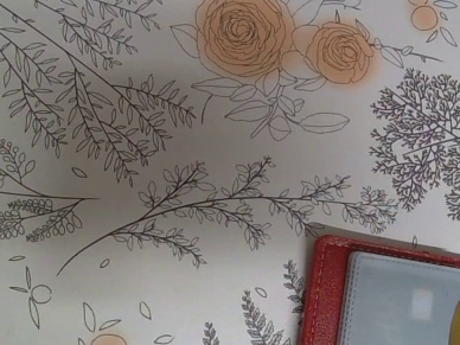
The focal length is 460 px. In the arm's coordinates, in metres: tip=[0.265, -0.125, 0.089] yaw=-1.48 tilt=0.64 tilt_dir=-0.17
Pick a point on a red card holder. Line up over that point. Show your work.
Red card holder: at (320, 328)
Going straight down, the gripper lands at: (184, 280)
Offset right in the image ~ 0.050 m
Offset up in the image ~ -0.019 m
Image right, in the arm's axes = (cos(yaw), sin(yaw)) = (cos(-1.48), sin(-1.48)) = (0.091, -0.996)
Image up, in the arm's axes = (-sin(yaw), cos(yaw)) = (0.996, 0.091)
Move = offset right * image right + offset up * image up = 0.050 * (0.091, -0.996) + (-0.019) * (0.996, 0.091) = (-0.014, -0.052) m
Target = tip + move = (0.265, -0.125) + (-0.014, -0.052) = (0.251, -0.177) m
Distance to move = sqrt((-0.014)**2 + (-0.052)**2) = 0.054 m
Already lined up (within 0.02 m)? 0.054 >= 0.02, so no
